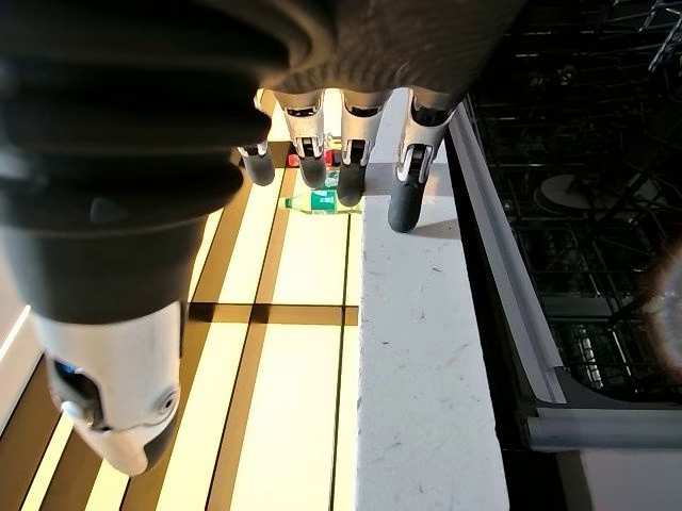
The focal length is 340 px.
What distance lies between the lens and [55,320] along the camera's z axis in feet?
0.19

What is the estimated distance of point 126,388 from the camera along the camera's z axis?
0.07 metres

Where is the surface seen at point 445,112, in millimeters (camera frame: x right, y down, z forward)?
(35, -46, 96)

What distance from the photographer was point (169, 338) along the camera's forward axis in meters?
0.07

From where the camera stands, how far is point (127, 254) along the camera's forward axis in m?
0.06

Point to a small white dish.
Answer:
[565,192]

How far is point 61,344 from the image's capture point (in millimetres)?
61

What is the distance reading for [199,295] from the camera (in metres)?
0.83

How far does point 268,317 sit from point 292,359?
123 mm

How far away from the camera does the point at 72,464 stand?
2.140 feet

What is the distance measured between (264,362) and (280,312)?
0.396 feet

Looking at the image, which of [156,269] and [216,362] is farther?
[216,362]

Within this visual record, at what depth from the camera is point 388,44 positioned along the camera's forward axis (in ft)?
0.21

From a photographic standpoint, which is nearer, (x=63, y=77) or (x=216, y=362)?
(x=63, y=77)

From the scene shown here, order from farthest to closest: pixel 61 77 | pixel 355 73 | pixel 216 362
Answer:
1. pixel 216 362
2. pixel 355 73
3. pixel 61 77

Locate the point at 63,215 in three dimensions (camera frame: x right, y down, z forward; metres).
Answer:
(-0.039, -0.008, 0.050)
